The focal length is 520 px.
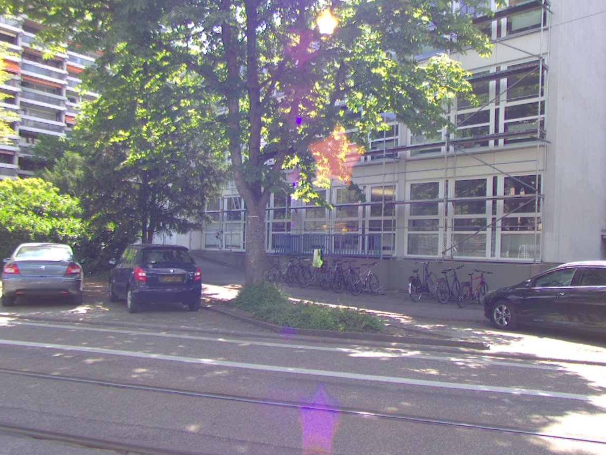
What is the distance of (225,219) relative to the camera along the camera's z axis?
2785 cm

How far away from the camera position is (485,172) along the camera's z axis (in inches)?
730

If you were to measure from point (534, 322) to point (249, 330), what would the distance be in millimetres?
5880

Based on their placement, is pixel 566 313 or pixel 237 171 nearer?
pixel 566 313

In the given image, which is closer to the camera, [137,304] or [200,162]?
[137,304]

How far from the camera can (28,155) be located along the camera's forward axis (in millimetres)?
50389

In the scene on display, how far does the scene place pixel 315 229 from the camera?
77.3 ft

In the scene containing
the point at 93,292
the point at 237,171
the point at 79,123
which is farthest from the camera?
the point at 93,292

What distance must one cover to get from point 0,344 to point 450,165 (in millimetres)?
15988

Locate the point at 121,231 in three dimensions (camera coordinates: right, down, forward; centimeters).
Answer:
(-630, 13, 1785)

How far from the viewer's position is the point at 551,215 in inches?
667

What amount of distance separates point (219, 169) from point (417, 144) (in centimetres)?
758

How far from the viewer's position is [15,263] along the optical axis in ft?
37.6

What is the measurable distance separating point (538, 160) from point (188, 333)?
45.4 ft

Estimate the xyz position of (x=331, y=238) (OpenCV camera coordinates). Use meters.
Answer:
(1.24, 0.46, 22.80)

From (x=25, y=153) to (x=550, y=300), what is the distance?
54.9 meters

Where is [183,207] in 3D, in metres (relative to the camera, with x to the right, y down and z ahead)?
(-4.14, -0.66, 17.79)

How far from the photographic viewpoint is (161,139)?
680 inches

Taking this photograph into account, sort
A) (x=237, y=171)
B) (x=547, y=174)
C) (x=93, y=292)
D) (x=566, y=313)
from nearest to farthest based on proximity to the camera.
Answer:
(x=566, y=313) → (x=237, y=171) → (x=93, y=292) → (x=547, y=174)

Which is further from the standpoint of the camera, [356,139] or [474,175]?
[474,175]

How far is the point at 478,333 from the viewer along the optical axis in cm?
987

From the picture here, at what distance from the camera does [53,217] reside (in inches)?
767

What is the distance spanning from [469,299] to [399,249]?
5.02m
